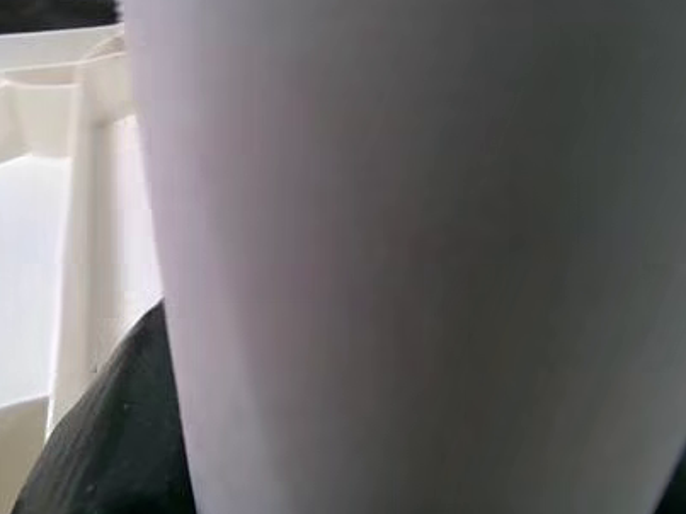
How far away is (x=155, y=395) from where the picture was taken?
0.211ft

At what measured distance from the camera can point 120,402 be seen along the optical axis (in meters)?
0.064

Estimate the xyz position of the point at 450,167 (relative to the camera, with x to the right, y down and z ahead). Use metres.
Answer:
(0.007, -0.006, 0.046)

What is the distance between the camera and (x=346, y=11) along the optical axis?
4.2 centimetres

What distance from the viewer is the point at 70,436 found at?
62mm

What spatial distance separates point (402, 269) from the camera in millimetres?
49

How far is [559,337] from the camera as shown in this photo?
2.08 inches

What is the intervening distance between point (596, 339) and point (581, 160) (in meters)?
0.016

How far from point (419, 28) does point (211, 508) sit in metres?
0.041

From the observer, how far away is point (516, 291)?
1.98 inches

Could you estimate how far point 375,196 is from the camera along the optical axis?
4.7 centimetres

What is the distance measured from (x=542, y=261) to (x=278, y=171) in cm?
2.0

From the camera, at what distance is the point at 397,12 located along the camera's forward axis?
0.137 feet

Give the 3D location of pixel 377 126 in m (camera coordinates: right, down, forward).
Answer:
(0.002, -0.009, 0.045)

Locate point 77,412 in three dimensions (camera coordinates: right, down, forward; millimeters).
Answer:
(-25, 15, 65)
